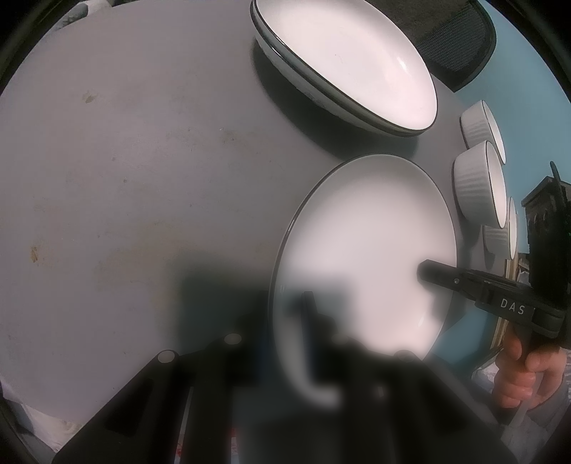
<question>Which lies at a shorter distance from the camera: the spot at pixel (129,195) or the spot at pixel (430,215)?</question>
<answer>spot at pixel (129,195)</answer>
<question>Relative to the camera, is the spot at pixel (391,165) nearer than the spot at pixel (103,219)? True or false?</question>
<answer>false</answer>
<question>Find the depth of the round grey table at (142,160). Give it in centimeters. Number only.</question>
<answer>9.2</answer>
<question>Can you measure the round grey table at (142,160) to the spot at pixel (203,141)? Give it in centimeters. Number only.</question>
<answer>3.5</answer>
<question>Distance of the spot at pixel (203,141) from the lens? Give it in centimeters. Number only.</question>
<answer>10.4</answer>
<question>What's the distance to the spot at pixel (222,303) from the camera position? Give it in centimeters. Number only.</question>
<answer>11.1</answer>
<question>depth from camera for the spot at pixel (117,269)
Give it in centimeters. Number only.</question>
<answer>8.9</answer>
